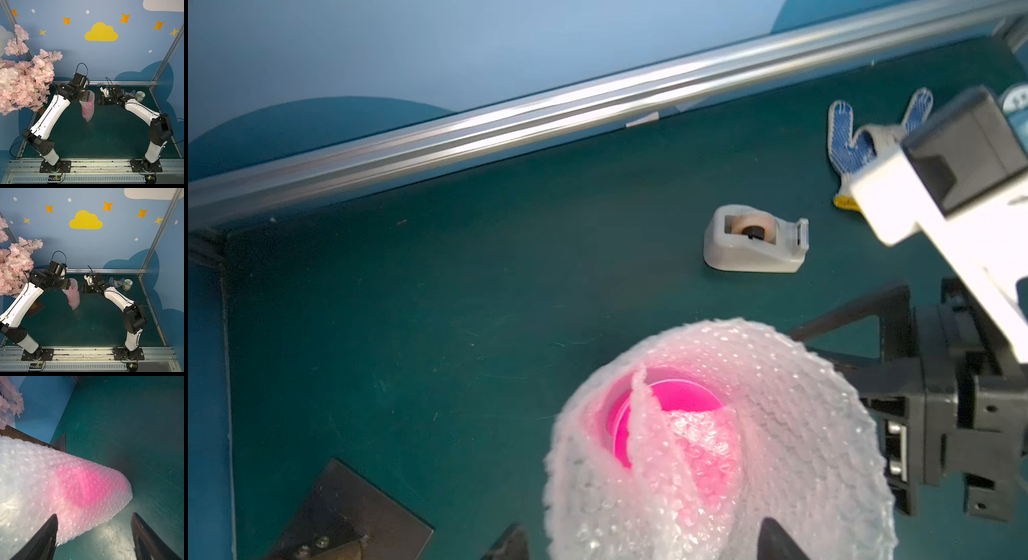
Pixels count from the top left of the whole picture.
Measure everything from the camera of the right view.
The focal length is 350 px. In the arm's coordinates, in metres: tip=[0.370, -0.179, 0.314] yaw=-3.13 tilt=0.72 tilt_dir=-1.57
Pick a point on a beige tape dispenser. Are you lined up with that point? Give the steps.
Beige tape dispenser: pixel (754, 239)
Going straight down, the gripper lands at: (641, 430)
Offset right in the image ≈ 0.127 m
Offset up in the image ≈ 0.195 m
Image right, in the arm's axes = (cos(yaw), sin(yaw)) = (cos(-3.13), sin(-3.13)) = (-1.000, -0.012)
Image up, in the arm's axes = (-sin(yaw), cos(yaw)) = (0.012, -1.000)
Move = offset right × image right + offset up × image up = 0.127 × (-1.000, -0.012) + 0.195 × (0.012, -1.000) = (-0.125, -0.197) m
New position = tip + move = (0.370, -0.179) + (-0.125, -0.197) = (0.245, -0.376) m
Distance to move = √((-0.125)² + (-0.197)²) = 0.233 m
Lined up (within 0.02 m)? 0.233 ≥ 0.02, so no
